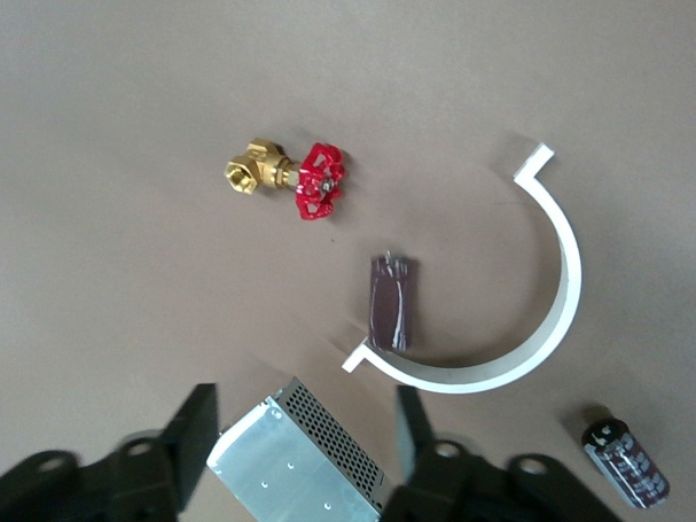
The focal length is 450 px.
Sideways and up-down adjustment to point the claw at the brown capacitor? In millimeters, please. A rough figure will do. Right 51 millimetres / up 15 millimetres.
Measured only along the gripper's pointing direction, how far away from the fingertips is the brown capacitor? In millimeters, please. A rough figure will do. Around 141 millimetres.
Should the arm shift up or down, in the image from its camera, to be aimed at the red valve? Up.
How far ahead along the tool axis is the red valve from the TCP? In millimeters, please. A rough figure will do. Around 119 millimetres.
